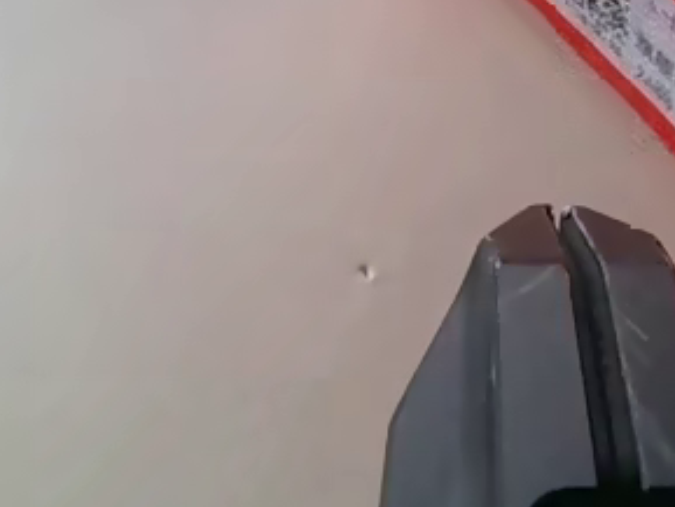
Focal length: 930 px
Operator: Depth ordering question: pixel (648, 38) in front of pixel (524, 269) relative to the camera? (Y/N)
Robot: N
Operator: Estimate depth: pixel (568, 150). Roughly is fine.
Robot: approx. 18 cm
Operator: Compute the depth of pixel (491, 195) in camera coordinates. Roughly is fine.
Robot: approx. 18 cm
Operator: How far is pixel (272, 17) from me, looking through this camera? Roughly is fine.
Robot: approx. 21 cm
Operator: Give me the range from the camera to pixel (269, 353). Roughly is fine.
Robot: approx. 17 cm
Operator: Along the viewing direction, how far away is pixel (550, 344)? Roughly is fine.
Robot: approx. 7 cm
